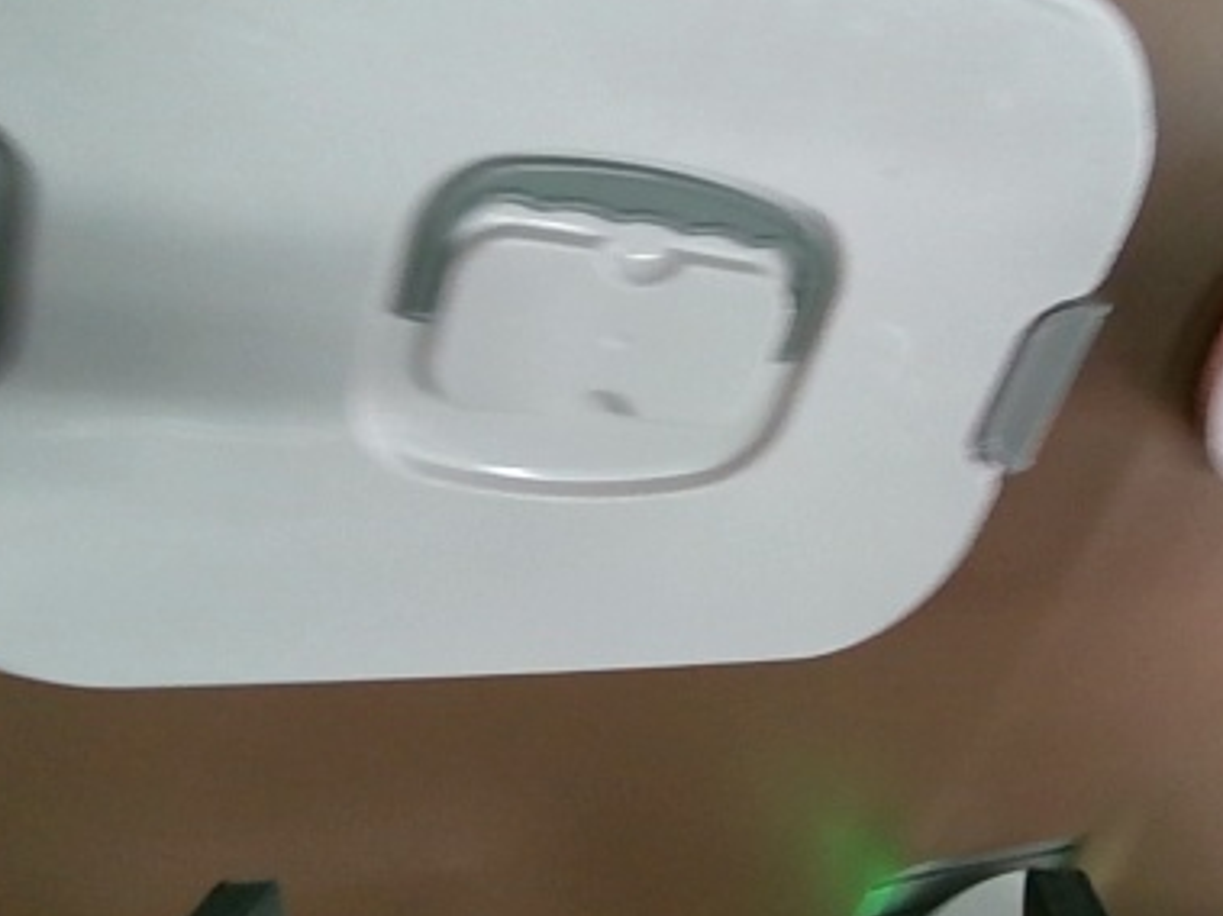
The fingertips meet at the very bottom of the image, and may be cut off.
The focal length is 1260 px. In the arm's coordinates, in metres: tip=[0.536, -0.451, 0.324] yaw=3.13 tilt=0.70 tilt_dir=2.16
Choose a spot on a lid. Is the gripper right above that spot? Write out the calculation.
Lid: at (472, 224)
Going straight down, the gripper lands at: (358, 288)
Offset right in the image ~ 0.029 m
Offset up in the image ~ 0.009 m
Image right, in the arm's axes = (cos(yaw), sin(yaw)) = (cos(3.13), sin(3.13)) = (-1.000, 0.012)
Image up, in the arm's axes = (-sin(yaw), cos(yaw)) = (-0.012, -1.000)
Move = offset right * image right + offset up * image up = 0.029 * (-1.000, 0.012) + 0.009 * (-0.012, -1.000) = (-0.029, -0.009) m
Goal = tip + move = (0.536, -0.451) + (-0.029, -0.009) = (0.507, -0.460) m
Length of the move = sqrt((-0.029)**2 + (-0.009)**2) = 0.030 m
Lined up (within 0.02 m)? 0.030 >= 0.02, so no
